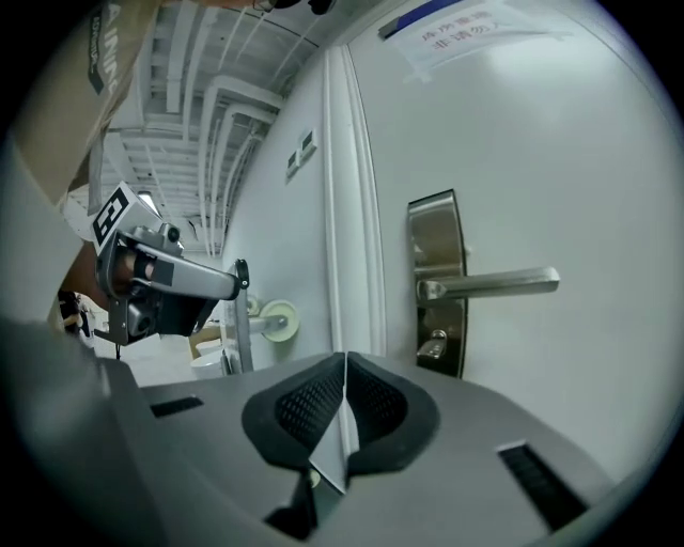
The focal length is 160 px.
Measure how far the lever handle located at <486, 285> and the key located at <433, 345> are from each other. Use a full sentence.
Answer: The direct distance between the lever handle located at <486, 285> and the key located at <433, 345> works out to 4.8 in.
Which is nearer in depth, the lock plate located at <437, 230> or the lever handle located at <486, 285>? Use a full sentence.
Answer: For the lock plate located at <437, 230> versus the lever handle located at <486, 285>, closer to the camera is the lever handle.
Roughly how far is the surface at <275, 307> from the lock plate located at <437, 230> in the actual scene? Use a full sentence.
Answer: The distance from the surface at <275, 307> to the lock plate located at <437, 230> is 17.1 in.
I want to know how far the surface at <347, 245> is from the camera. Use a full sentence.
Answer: In this image, the depth of the surface at <347, 245> is roughly 12.1 in.
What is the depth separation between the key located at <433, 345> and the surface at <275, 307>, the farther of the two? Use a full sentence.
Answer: Compared with the key located at <433, 345>, the surface at <275, 307> is farther from the lens by 9.6 in.
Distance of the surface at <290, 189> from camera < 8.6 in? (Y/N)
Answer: N
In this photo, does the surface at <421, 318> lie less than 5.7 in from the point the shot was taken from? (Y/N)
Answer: N
